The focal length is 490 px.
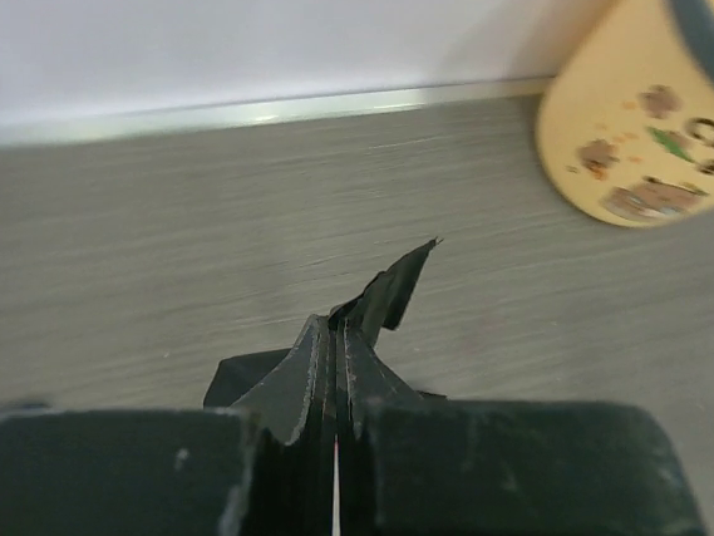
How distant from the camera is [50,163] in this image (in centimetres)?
48.2

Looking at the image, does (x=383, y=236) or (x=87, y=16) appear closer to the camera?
(x=87, y=16)

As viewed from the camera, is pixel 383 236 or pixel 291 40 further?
pixel 383 236

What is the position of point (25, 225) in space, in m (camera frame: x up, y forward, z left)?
(0.041, 0.464, 0.320)

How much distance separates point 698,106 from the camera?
0.368m

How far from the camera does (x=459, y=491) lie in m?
0.031

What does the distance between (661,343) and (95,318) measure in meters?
0.586

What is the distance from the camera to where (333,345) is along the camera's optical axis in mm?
117

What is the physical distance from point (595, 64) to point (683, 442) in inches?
15.50

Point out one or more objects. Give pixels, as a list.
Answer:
- pleated bag (389, 299)

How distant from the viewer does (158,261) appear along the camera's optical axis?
0.476 metres

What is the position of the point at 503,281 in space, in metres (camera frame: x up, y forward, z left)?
(-0.015, 0.530, -0.156)

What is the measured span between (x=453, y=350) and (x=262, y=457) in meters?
0.482

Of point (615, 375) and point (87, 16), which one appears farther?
point (615, 375)

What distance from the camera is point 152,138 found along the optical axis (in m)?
0.506

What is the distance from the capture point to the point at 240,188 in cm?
50.8

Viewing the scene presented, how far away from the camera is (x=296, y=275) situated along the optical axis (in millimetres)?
495

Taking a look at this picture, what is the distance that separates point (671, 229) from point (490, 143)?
0.237 meters
